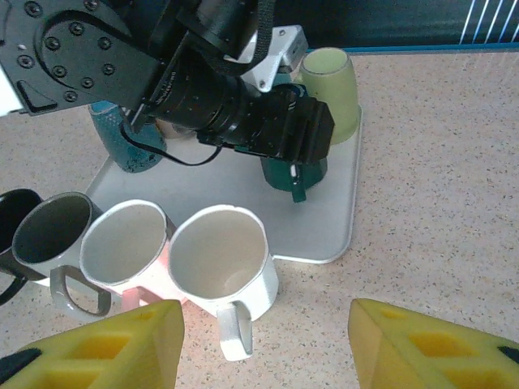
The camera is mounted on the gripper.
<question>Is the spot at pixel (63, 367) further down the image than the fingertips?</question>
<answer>Yes.</answer>
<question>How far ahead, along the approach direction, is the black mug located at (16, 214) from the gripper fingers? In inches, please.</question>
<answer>10.2</answer>
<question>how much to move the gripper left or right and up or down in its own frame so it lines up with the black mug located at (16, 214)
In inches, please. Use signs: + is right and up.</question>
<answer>-11.6, -4.4</answer>
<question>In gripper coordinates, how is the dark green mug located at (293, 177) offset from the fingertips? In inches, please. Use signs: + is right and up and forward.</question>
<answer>1.3, -2.4, 10.0</answer>
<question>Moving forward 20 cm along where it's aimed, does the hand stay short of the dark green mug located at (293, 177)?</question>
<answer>Yes.</answer>
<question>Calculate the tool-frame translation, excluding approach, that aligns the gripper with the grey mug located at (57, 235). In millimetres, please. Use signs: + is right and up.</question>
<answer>-219, -111</answer>
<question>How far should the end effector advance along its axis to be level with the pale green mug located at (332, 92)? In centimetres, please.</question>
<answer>32.5</answer>
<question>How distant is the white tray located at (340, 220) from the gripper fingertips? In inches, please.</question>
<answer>11.4</answer>
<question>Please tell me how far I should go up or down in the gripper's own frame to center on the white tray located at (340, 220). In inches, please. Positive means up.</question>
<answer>-4.5</answer>
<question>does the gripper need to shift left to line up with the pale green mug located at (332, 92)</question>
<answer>No.</answer>
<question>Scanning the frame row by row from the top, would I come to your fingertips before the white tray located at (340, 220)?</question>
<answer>No.</answer>
